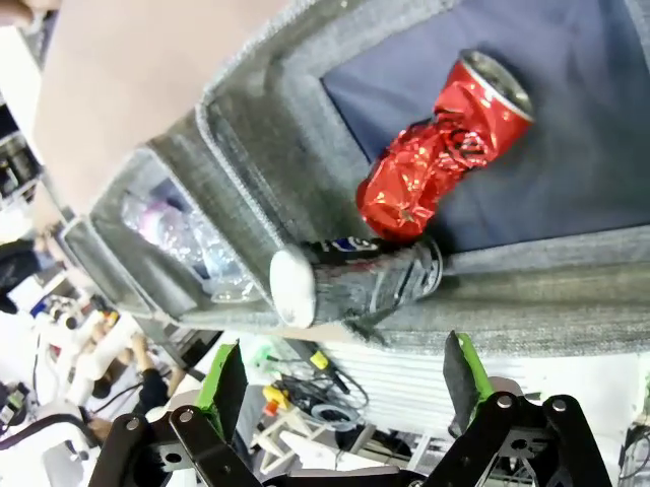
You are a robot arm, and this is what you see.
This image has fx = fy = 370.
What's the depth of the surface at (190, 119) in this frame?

Its depth is about 11.8in.

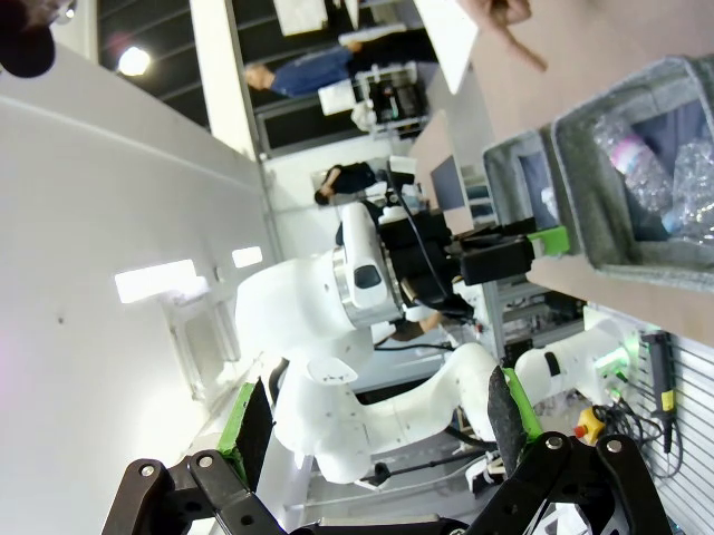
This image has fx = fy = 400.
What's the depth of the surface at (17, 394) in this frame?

Its depth is about 45.3in.

